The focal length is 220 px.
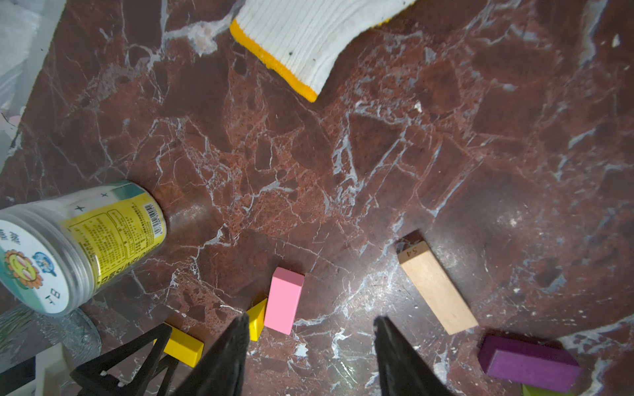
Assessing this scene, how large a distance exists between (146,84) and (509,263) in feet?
1.075

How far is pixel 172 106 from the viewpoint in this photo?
0.192 m

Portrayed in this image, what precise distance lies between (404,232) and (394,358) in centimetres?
12.3

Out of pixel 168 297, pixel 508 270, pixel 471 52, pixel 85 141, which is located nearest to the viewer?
pixel 471 52

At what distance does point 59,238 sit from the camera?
0.515 ft

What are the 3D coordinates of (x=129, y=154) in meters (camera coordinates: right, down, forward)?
(-0.177, -0.040, 0.218)

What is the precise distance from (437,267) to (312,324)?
0.448 feet

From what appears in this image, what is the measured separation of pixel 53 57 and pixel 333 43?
0.850ft

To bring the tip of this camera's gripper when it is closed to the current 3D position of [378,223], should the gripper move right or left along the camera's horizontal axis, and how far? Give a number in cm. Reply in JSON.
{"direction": "right", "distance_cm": 5.6}

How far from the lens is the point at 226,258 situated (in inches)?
9.13

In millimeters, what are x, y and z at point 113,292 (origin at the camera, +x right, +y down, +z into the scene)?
(-258, 116, 291)

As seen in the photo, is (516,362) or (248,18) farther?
(516,362)

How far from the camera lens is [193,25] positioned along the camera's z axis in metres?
0.168

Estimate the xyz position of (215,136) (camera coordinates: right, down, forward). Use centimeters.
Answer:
(-8.2, -5.0, 19.3)

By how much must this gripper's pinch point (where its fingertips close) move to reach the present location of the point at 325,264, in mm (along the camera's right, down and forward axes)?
(13, 7, 114)

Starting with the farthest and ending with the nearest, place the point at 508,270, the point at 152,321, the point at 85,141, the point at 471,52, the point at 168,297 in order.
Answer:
the point at 152,321 → the point at 168,297 → the point at 85,141 → the point at 508,270 → the point at 471,52

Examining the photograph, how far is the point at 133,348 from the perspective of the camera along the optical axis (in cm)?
23.6

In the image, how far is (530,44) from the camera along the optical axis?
0.432 feet

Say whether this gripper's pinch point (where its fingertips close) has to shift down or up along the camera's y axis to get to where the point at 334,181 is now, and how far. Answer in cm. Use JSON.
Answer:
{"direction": "up", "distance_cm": 6.3}

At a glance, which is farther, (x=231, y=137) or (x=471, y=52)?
(x=231, y=137)

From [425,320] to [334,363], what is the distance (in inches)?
4.34

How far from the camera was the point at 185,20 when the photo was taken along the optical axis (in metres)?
0.168

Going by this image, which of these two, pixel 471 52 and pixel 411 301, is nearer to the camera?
pixel 471 52

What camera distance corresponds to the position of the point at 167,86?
18.7 centimetres

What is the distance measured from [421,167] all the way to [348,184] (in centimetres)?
5.5

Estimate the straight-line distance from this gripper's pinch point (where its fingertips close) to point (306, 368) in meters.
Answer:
0.209

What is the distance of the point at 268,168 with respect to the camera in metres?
0.191
